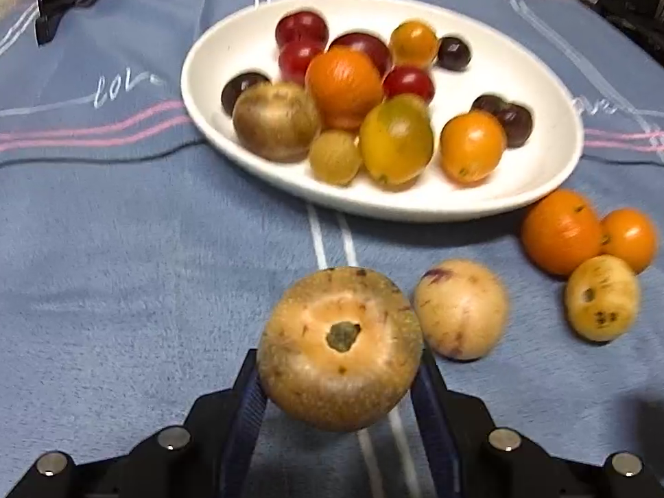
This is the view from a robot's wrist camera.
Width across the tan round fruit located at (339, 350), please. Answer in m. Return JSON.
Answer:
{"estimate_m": 0.041}
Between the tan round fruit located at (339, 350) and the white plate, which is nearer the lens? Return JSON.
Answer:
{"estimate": "tan round fruit"}
